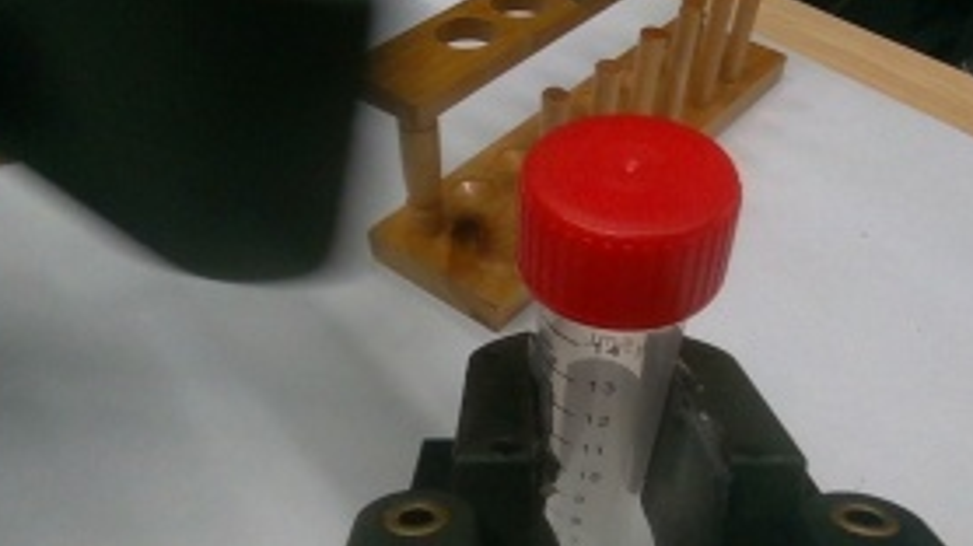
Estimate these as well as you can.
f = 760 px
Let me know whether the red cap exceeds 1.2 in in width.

no

